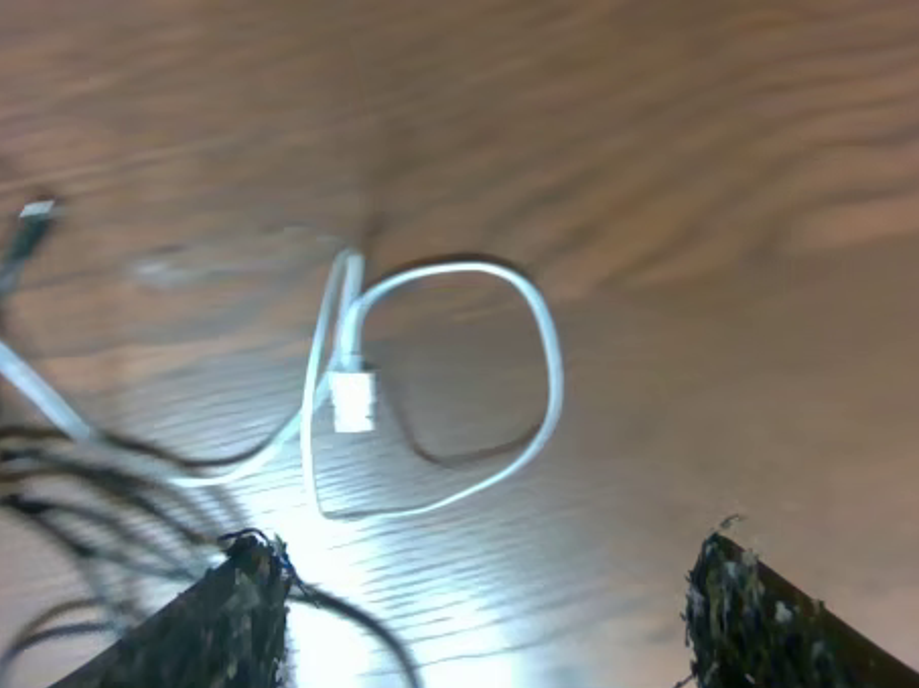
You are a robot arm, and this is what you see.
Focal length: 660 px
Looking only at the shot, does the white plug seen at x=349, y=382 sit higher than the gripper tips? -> yes
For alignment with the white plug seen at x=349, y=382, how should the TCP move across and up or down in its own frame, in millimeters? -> 54 to the left, 53 down
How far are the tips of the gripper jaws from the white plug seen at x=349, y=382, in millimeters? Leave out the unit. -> 195
